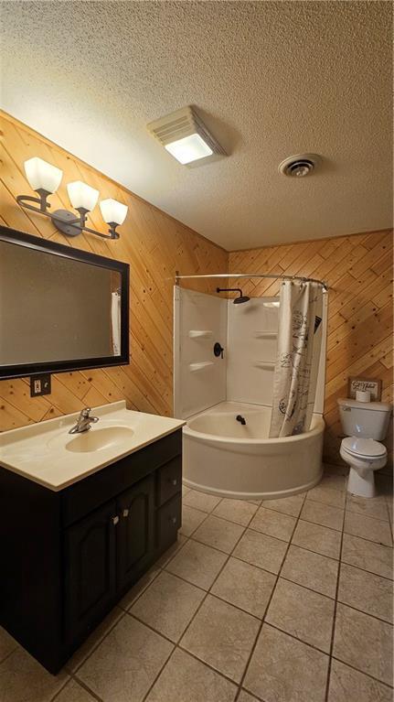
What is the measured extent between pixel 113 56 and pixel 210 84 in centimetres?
39

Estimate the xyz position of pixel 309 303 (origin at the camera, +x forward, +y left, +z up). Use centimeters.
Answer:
(246, -98, 41)

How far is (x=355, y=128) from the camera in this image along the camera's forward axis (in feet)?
4.64

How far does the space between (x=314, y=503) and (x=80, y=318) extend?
2.25 meters

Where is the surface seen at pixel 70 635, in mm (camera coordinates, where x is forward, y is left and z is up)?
(1132, 505, -1138)

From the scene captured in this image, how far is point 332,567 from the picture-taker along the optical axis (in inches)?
65.3

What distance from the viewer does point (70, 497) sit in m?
1.09

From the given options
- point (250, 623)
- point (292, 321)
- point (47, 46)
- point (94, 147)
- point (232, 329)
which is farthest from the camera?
point (232, 329)

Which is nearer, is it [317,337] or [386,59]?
[386,59]

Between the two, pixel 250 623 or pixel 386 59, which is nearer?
pixel 386 59

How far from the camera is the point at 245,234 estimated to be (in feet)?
9.61

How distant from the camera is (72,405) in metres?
1.70

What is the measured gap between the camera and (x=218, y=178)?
187 cm

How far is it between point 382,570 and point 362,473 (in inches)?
34.0

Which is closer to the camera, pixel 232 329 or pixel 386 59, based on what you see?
pixel 386 59

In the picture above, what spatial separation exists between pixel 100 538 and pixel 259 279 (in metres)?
2.93

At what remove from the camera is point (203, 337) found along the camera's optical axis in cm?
308

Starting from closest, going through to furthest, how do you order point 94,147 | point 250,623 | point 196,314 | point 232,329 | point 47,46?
point 47,46 → point 250,623 → point 94,147 → point 196,314 → point 232,329

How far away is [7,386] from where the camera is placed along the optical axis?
139 centimetres

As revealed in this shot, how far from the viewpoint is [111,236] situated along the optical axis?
5.99 ft

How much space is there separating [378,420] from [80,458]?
2552mm

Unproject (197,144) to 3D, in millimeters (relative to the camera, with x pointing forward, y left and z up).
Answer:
(1520, -5, 1110)

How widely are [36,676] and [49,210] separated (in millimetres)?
2121
